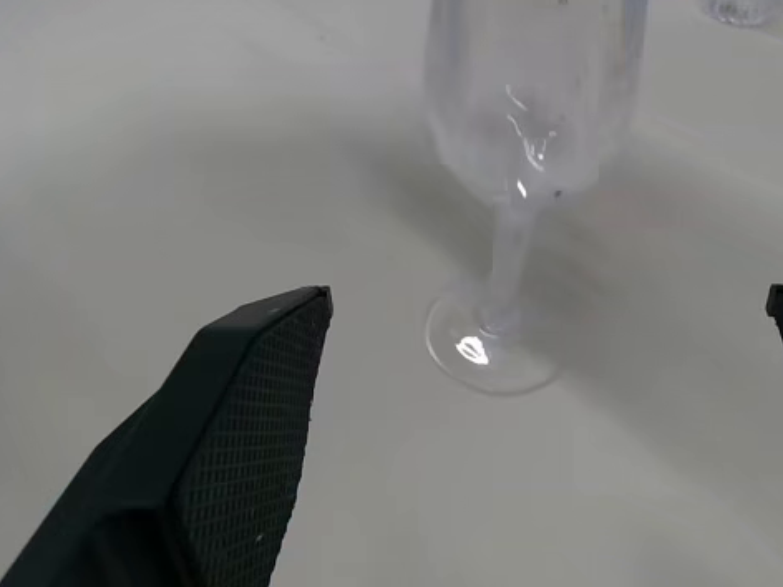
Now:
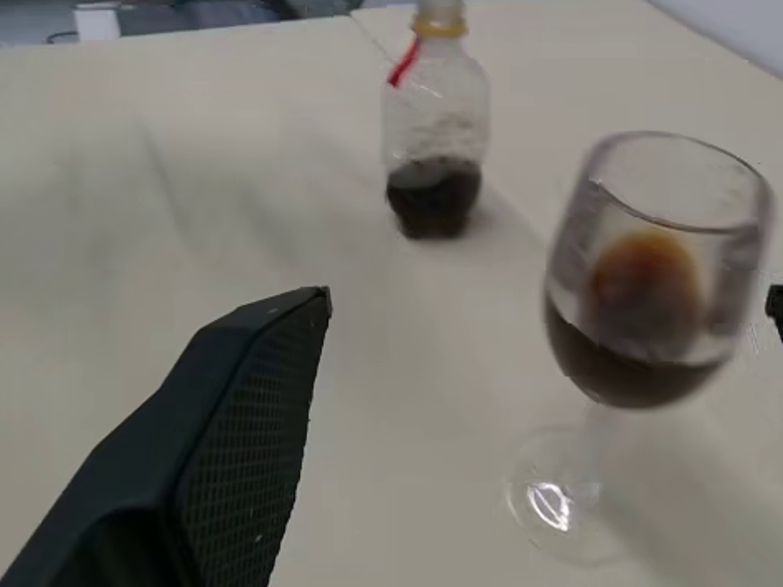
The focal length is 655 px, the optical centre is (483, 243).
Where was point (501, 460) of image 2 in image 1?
[416, 316]
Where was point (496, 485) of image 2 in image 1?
[415, 339]
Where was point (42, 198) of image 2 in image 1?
out of view
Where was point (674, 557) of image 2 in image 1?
[600, 368]
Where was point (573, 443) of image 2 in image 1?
[485, 288]
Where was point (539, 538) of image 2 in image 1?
[468, 378]
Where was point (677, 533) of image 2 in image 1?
[599, 346]
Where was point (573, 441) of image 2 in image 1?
[484, 286]
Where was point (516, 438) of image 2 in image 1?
[427, 294]
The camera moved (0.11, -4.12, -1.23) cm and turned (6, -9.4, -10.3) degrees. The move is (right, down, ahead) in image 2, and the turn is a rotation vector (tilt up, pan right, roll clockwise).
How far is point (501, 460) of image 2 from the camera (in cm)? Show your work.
Match in image 1: (416, 316)
Lens distortion: small
Corrected for the turn = (416, 316) rotated by (-6, 9.4, 10.3) degrees = (505, 382)
Disparity in y = 382 − 460 = -78 px
Pixels from centre = 382 − 243 = 139 px
Depth = (focal length × move down − pixels from centre × move ahead) / disparity = (655 × (-4.12) − 139 × (-1.23)) / (-78) = (-2698.6 − (-170.97)) / (-78) = -2527.63 / (-78) = 32.4 cm
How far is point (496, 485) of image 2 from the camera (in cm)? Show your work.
Match in image 1: (415, 339)
Lens distortion: small
Corrected for the turn = (415, 339) rotated by (-6, 9.4, 10.3) degrees = (499, 405)
Disparity in y = 405 − 485 = -80 px
Pixels from centre = 405 − 243 = 162 px
Depth = (focal length × move down − pixels from centre × move ahead) / disparity = (655 × (-4.12) − 162 × (-1.23)) / (-80) = (-2698.6 − (-199.26)) / (-80) = -2499.34 / (-80) = 31.2 cm
